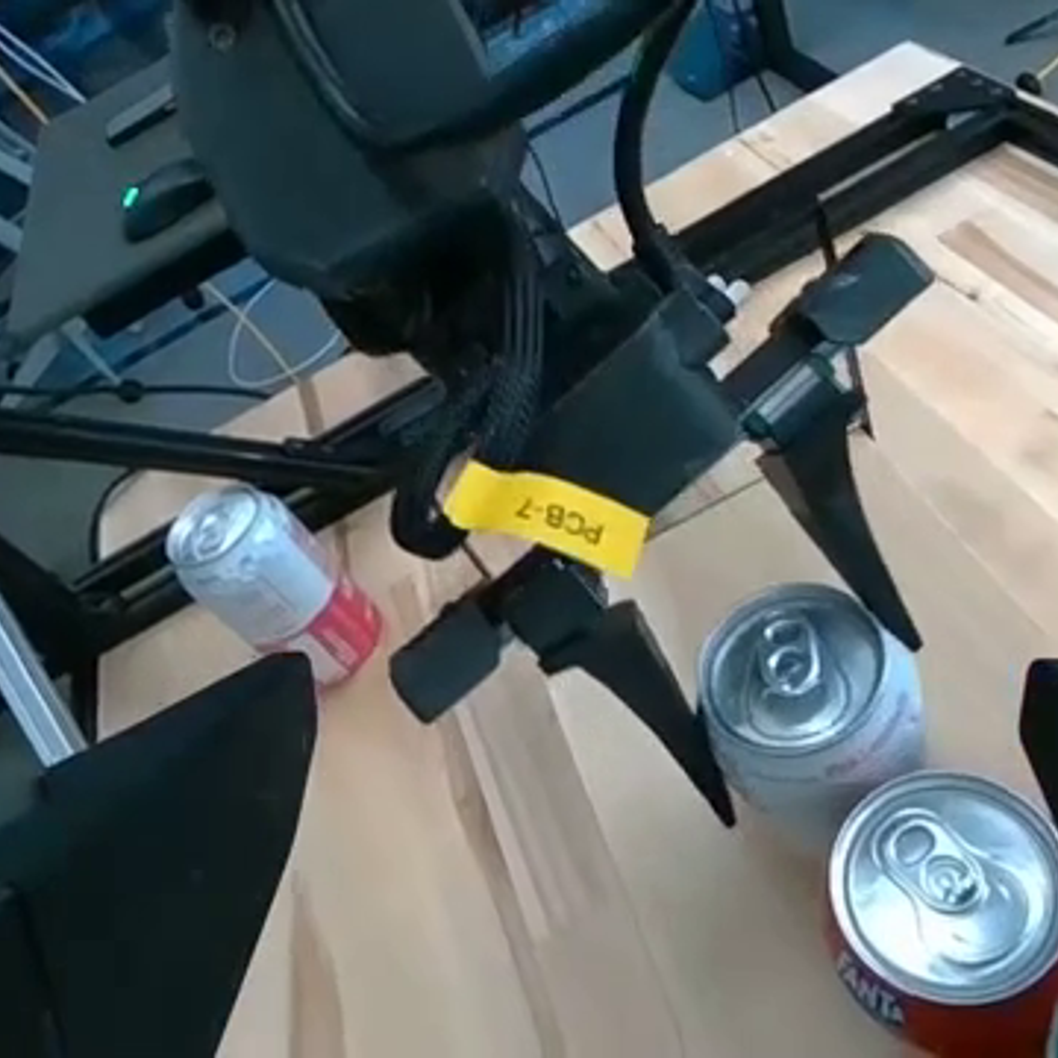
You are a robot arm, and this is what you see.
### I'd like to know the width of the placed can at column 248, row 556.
approx. 6.2 cm

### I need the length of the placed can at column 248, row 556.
approx. 12.7 cm

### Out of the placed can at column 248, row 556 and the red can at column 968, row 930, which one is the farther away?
the placed can

